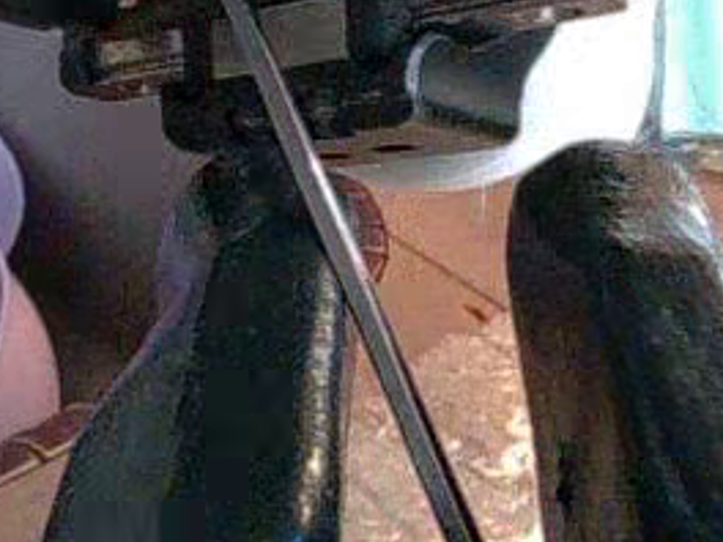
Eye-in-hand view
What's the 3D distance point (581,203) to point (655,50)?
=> about 11.3cm
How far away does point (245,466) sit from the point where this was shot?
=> about 6.3cm
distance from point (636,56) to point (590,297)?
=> about 8.8cm
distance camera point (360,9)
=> about 11.1cm
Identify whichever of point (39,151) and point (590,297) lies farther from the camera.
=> point (39,151)
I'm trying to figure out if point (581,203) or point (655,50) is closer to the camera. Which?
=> point (581,203)
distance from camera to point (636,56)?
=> about 15.3cm
